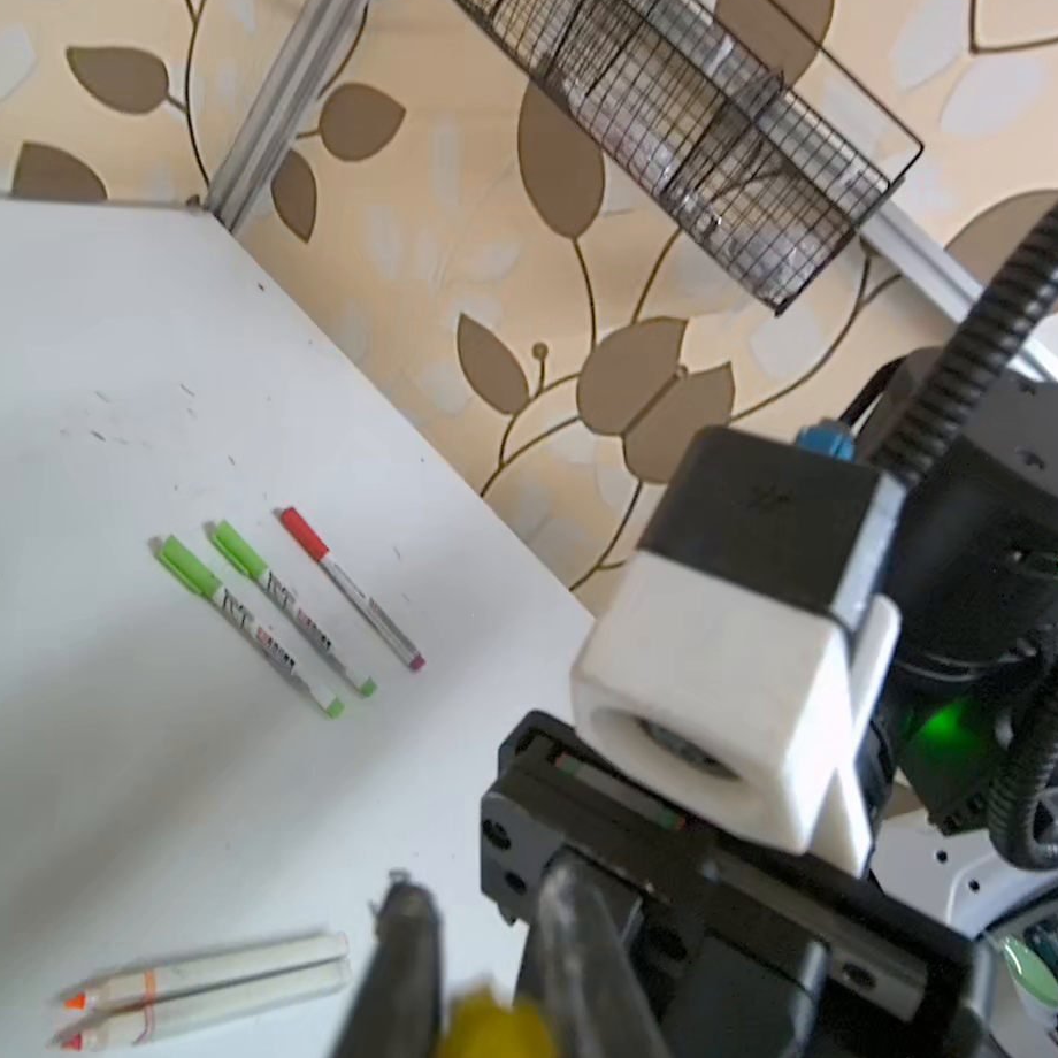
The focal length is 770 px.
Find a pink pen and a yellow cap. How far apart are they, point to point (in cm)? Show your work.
Pink pen: pixel (290, 516), depth ≈ 54.6 cm
Yellow cap: pixel (497, 1049), depth ≈ 7.1 cm
Gap in the image plane ≈ 15.1 cm
Depth gap = 54.6 − 7.1 = 47.5 cm
Total distance = √(gap in the image plane² + depth gap²) = √(15.1² + 47.5²) = 49.8 cm
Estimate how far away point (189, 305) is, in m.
0.656
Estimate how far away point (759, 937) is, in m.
0.140
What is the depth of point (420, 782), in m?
0.472
